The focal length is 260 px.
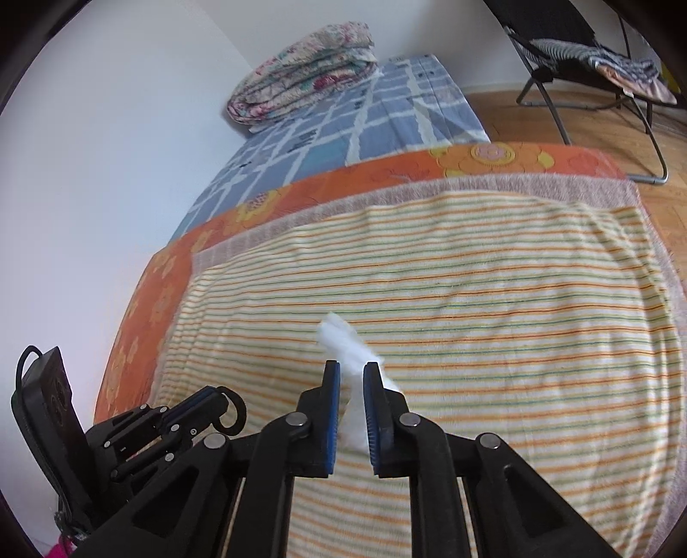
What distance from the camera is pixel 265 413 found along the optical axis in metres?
0.202

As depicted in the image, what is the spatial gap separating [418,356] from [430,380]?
0.063 ft

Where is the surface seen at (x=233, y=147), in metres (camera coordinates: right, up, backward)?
(-0.547, 0.737, -1.049)

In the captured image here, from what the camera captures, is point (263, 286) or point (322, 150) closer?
point (263, 286)

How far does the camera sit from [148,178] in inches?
27.39

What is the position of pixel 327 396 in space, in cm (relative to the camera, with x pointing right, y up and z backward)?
(-0.7, -3.6, -9.4)

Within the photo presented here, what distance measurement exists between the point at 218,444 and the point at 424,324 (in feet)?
0.511

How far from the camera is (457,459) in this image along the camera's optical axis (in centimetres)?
6.3

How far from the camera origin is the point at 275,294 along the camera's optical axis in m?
0.268

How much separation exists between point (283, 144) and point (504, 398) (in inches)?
32.52

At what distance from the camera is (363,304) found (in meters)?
0.217

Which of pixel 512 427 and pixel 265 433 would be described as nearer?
pixel 265 433

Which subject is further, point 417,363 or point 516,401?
point 417,363

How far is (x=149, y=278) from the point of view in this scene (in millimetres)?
616

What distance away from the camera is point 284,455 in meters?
0.061

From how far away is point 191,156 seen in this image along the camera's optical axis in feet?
2.799

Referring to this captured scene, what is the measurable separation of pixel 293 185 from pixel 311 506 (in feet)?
1.458
